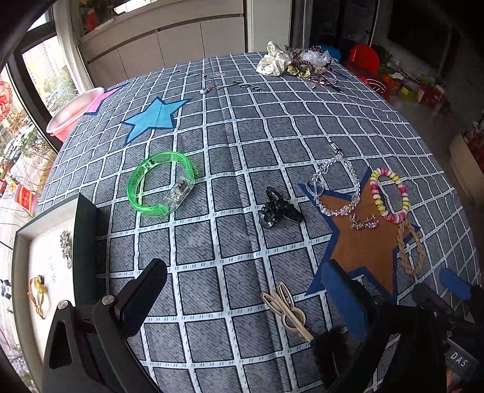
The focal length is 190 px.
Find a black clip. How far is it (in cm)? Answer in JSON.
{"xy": [278, 208], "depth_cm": 15.3}
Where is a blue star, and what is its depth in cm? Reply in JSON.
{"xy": [157, 116], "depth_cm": 25.1}
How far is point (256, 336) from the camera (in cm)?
11.7
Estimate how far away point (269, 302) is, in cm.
13.1
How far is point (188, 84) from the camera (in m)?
0.304
